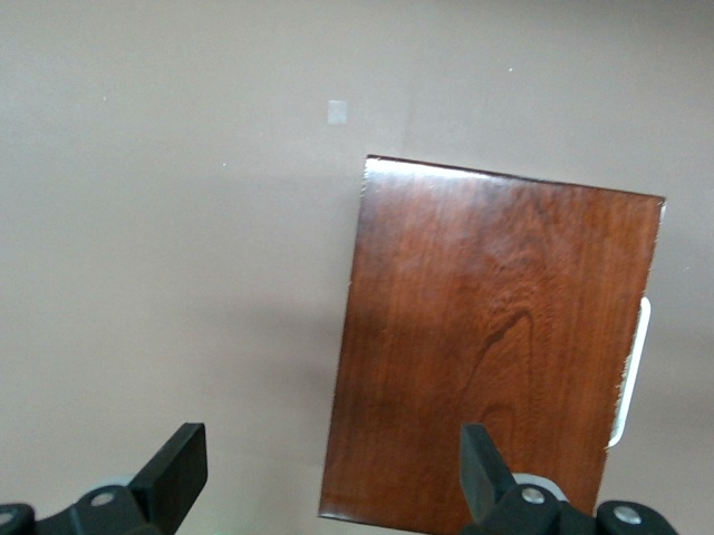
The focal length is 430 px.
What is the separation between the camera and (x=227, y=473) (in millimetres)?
633

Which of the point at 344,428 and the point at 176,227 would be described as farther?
the point at 176,227

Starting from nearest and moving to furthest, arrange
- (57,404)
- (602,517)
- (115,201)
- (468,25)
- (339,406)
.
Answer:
(602,517) < (339,406) < (468,25) < (115,201) < (57,404)

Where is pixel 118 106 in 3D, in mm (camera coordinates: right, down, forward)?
(-325, -223, 576)

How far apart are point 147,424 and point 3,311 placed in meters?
0.262

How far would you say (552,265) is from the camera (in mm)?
373

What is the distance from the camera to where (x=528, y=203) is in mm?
367

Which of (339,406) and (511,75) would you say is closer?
(339,406)

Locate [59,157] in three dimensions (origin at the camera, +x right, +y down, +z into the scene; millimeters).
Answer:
(-413, -158, 587)

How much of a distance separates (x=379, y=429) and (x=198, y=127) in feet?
1.474

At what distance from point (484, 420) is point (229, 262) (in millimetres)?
388

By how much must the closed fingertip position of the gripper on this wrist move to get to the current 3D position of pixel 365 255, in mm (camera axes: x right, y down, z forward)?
(15, -77, 214)

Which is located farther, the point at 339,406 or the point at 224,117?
the point at 224,117

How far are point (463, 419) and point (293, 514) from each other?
15.10 inches

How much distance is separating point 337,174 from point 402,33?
196 mm

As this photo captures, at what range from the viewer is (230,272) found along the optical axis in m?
0.598

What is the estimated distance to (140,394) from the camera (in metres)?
0.624

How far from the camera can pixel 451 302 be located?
14.97 inches

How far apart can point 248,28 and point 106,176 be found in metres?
0.277

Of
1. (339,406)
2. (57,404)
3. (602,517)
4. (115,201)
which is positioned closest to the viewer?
(602,517)

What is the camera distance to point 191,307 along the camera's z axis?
60.6 centimetres

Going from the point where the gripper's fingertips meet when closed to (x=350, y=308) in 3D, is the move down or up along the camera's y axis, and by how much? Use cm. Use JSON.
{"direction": "up", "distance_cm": 3.1}

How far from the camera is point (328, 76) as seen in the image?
0.560m

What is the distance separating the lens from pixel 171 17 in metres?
0.558

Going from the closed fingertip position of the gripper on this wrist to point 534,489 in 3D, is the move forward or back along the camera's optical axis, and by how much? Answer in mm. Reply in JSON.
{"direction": "back", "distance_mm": 57}

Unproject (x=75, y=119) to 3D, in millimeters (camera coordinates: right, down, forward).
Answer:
(-386, -207, 580)

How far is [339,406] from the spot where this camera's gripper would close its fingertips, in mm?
239
